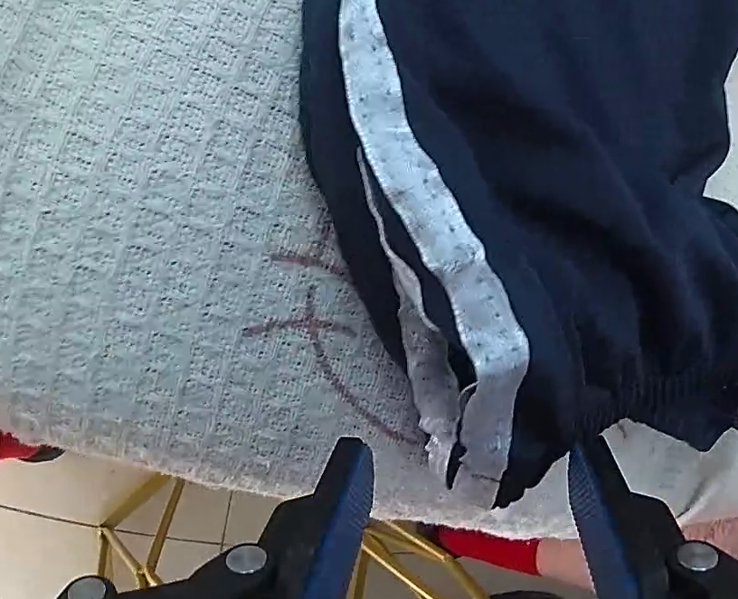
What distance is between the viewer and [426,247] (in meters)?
0.115

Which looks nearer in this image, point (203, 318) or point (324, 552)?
point (324, 552)

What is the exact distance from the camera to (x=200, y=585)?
7.3cm

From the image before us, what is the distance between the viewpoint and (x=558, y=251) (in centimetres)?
13.7

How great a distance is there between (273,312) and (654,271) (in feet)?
0.330

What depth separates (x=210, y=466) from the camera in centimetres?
12.8

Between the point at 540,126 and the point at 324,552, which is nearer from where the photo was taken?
the point at 324,552

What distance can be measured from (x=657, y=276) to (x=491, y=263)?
2.28 inches

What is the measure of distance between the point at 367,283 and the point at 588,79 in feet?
0.303

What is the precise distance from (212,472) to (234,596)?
0.198 ft

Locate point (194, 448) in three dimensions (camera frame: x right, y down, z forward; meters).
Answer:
(-0.043, 0.035, 0.126)

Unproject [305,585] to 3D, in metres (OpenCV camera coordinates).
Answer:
(-0.011, 0.042, 0.075)

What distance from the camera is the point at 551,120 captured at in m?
0.132

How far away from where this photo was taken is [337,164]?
0.408 feet

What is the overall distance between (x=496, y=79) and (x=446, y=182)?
0.119 feet

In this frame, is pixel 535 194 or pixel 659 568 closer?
pixel 659 568

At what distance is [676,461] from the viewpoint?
204mm

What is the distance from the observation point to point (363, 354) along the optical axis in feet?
0.457

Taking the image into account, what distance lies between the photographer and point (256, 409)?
13.0cm

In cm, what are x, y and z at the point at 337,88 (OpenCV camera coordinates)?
(-0.8, -4.8, 12.1)

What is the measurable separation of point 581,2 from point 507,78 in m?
0.052
